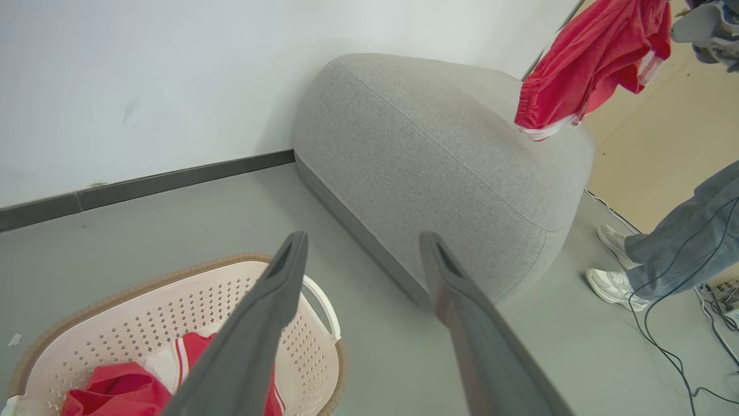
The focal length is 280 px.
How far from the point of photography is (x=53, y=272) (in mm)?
394

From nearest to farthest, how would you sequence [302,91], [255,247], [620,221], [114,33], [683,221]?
1. [114,33]
2. [255,247]
3. [302,91]
4. [683,221]
5. [620,221]

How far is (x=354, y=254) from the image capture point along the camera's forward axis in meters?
0.645

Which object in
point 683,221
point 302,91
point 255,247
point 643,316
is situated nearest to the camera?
point 255,247

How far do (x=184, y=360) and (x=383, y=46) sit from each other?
2.354 ft

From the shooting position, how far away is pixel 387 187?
19.33 inches

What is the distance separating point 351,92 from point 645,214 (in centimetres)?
171.6

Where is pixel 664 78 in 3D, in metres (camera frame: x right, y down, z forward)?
(1.317, -0.539, 1.187)

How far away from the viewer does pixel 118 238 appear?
0.466 m

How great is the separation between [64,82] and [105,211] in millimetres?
238

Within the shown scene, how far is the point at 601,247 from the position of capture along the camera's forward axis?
1.187 meters

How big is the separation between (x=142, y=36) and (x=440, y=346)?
27.99 inches

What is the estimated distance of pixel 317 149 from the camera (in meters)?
0.585

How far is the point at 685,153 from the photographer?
1.227m

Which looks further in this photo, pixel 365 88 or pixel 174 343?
pixel 365 88

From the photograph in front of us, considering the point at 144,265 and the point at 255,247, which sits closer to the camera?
the point at 144,265

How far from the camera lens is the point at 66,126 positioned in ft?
1.231

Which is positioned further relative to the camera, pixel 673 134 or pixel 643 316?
pixel 673 134

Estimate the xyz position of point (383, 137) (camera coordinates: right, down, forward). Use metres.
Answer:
(0.025, -0.104, 0.475)

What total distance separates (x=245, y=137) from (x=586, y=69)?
1.995 feet

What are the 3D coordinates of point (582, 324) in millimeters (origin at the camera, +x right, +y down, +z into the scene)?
(614, 359, 790)

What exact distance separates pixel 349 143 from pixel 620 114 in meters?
1.521

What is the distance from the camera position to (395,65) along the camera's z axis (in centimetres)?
55.3
